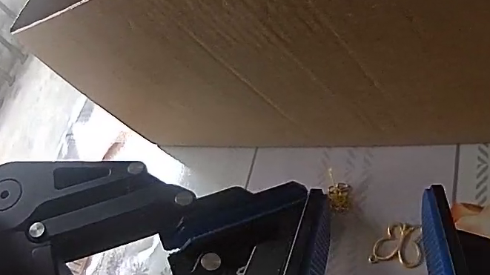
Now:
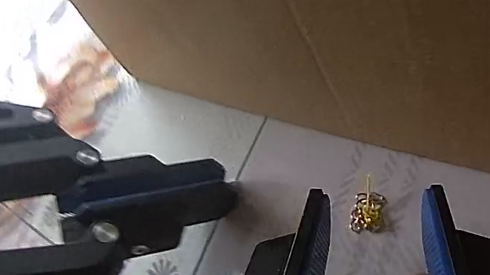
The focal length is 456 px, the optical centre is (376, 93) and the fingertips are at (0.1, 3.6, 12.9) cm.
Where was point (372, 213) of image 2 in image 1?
[341, 199]
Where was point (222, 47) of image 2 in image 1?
[199, 103]
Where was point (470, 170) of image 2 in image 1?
[413, 147]
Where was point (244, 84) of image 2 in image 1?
[231, 127]
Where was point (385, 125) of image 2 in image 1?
[338, 130]
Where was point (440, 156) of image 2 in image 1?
[389, 143]
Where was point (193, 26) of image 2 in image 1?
[174, 94]
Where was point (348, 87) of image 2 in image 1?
[289, 108]
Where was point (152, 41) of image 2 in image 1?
[156, 113]
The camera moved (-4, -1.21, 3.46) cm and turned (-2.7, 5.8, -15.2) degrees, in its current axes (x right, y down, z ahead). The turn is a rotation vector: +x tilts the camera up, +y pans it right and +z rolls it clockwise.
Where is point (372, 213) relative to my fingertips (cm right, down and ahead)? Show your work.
Match in image 1: (341, 199)
Lens distortion: small
With the camera's turn undone = (341, 199) rotated by (2.7, -5.8, 15.2) degrees = (271, 159)
Disparity in x = 271 - 372 = -101 px
Pixels from centre = 271 - 376 = -105 px
Depth = (focal length * move right - pixels from centre * move ahead) / disparity = (456 * (-4) - (-105) * 3.46) / (-101) = (-1824 - (-363.3)) / (-101) = -1460.7 / (-101) = 14.5 cm
Right of the camera = (x - centre x) * depth / focal length = (372 - 376) * 14.5 / 456 = -0.1 cm
Down from the camera = (y - centre y) * depth / focal length = (213 - 93) * 14.5 / 456 = 3.8 cm
From the fingertips = (right, down, depth) - fingertips = (-0.1, 3.8, 14.5) - (0.1, 3.6, 12.9) = (-0.2, 0.2, 1.6) cm
Would the fingertips close on that exact spot? maybe
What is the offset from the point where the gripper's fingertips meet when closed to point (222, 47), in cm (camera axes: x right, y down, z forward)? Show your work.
Match in image 1: (199, 103)
Lens distortion: small
With the camera's turn undone = (199, 103) rotated by (2.7, -5.8, 15.2) degrees = (150, 26)
Disparity in x = 150 - 222 = -72 px
Pixels from centre = 150 - 376 = -226 px
Depth = (focal length * move right - pixels from centre * move ahead) / disparity = (456 * (-4) - (-226) * 3.46) / (-72) = (-1824 - (-781.96)) / (-72) = -1042.04 / (-72) = 14.5 cm
Right of the camera ≈ -5.1 cm
Down from the camera ≈ -1.5 cm
From the fingertips = (right, down, depth) - fingertips = (-5.1, -1.5, 14.5) - (0.1, 3.6, 12.9) = (-5.2, -5.1, 1.6) cm
Would the fingertips close on that exact spot? no
